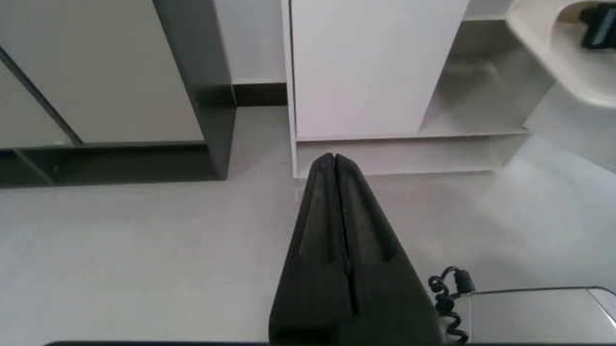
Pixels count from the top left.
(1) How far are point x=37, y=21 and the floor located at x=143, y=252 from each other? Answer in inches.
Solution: 17.1
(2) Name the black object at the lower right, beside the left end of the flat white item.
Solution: a coiled cable
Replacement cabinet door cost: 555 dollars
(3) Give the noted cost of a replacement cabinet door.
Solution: 555 dollars
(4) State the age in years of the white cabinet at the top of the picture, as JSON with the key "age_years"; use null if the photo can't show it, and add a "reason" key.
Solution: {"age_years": null, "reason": "The cabinet's age can't be told from the photo."}
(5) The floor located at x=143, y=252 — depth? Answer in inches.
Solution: 25.8
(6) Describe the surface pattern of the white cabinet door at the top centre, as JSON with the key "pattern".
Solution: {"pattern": "plain"}
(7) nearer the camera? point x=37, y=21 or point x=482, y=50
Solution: point x=37, y=21
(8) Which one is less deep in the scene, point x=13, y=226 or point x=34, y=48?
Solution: point x=34, y=48
